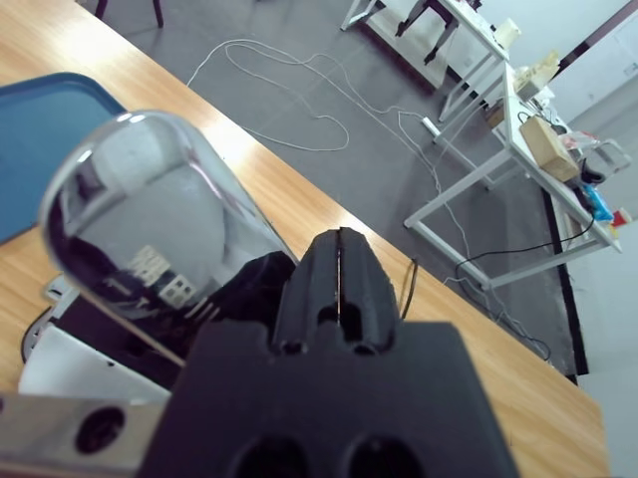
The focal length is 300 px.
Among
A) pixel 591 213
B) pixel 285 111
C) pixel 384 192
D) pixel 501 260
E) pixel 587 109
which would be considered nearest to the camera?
pixel 591 213

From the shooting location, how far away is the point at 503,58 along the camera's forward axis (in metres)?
2.491

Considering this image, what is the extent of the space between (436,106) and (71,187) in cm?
362.2

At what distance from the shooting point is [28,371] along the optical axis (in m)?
0.099

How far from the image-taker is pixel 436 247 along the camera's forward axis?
77.04 inches

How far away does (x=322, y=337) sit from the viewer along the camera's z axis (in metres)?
0.062

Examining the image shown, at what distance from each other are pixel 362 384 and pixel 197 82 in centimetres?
187.0

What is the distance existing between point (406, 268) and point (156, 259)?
499 millimetres

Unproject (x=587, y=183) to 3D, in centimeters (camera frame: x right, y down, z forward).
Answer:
(132.6, -35.4, 148.5)

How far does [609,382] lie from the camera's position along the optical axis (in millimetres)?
1886

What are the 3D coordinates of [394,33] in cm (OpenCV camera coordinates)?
(71.0, -233.1, 311.5)

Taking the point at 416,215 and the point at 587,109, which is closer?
the point at 416,215

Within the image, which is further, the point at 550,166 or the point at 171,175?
the point at 550,166

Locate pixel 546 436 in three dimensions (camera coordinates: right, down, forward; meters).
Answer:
(0.396, 0.331, 0.522)

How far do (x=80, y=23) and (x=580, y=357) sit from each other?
3054mm

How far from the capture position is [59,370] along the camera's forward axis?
3.92 inches

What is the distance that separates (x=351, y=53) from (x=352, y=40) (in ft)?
0.810

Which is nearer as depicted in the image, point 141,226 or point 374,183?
point 141,226

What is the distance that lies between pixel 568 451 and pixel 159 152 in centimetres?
78.1

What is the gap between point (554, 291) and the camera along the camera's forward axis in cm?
258.3

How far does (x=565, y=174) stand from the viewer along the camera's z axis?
132.8 cm

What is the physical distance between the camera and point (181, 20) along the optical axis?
168.1 cm

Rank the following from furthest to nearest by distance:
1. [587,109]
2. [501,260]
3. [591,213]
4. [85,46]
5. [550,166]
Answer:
[587,109]
[501,260]
[591,213]
[550,166]
[85,46]
